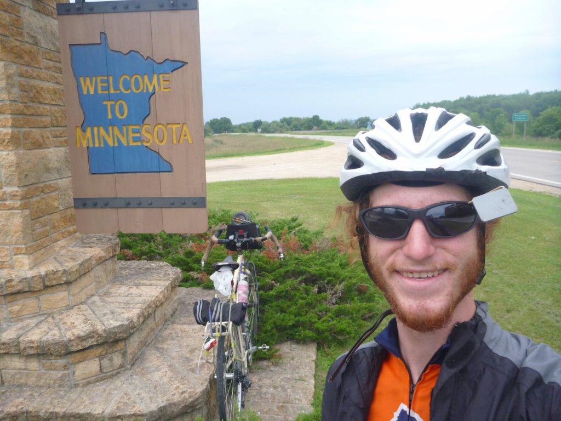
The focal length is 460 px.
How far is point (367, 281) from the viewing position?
17.4 ft

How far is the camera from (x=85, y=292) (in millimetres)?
3357

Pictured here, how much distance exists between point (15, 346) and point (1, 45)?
6.24 feet

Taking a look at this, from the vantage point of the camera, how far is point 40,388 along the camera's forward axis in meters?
2.98

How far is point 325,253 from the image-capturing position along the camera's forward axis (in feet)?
19.8

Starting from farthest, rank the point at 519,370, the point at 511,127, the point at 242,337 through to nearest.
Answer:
1. the point at 511,127
2. the point at 242,337
3. the point at 519,370

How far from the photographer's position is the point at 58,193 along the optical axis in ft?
11.3

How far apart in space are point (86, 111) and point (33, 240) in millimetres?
1103

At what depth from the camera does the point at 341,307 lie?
184 inches

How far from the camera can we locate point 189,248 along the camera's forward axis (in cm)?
584

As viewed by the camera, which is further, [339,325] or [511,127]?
[511,127]

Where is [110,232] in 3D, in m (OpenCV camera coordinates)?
(-1.40, 0.18, 3.77)

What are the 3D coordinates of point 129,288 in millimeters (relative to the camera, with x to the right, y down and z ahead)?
(-1215, 624, 3682)

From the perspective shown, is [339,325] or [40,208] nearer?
[40,208]

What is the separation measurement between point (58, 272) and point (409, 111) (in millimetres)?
2541

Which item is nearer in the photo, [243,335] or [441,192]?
[441,192]

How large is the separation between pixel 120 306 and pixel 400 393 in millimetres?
2415

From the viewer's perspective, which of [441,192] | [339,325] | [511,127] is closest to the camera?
[441,192]

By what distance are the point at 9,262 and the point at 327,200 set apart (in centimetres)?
860

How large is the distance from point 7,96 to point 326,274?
354cm

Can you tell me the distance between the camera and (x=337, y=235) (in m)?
7.52

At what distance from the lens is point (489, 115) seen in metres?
37.6

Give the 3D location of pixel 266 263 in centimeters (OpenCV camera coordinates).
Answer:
(-16, 61, 530)
